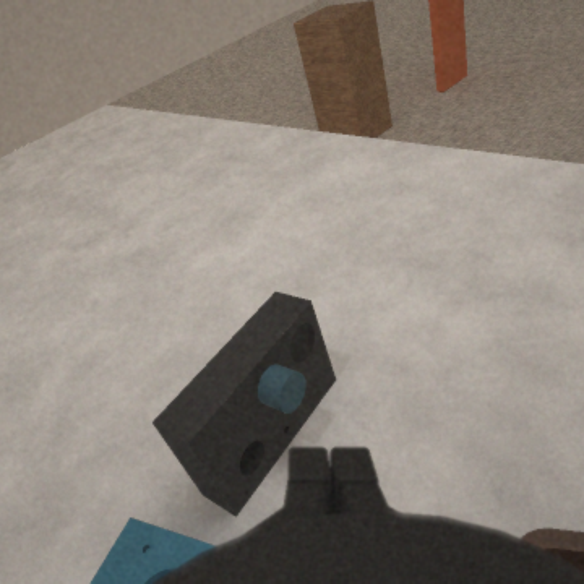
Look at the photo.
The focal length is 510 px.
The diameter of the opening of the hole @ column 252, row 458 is 2 centimetres.
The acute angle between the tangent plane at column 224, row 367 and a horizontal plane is 0 deg.
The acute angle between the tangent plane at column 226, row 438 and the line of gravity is 0 deg.
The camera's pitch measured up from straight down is 53 deg.
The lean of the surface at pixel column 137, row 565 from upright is 90 deg.
